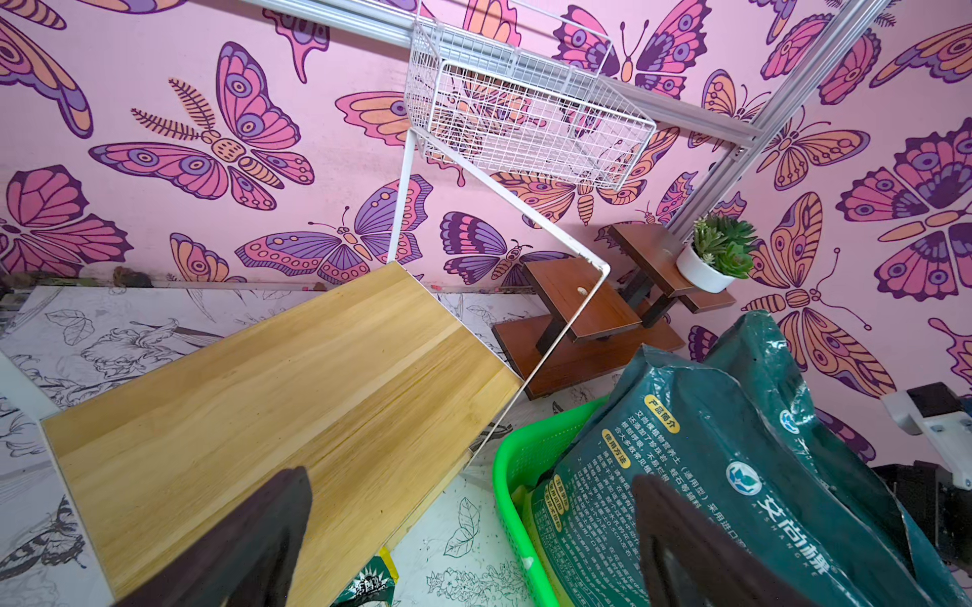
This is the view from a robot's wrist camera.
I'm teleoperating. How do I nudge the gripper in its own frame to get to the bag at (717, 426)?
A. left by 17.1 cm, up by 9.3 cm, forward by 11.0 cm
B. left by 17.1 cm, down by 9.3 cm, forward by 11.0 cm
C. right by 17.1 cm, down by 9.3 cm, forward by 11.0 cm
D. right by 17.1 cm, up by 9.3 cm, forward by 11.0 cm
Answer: C
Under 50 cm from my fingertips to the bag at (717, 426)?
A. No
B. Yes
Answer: B
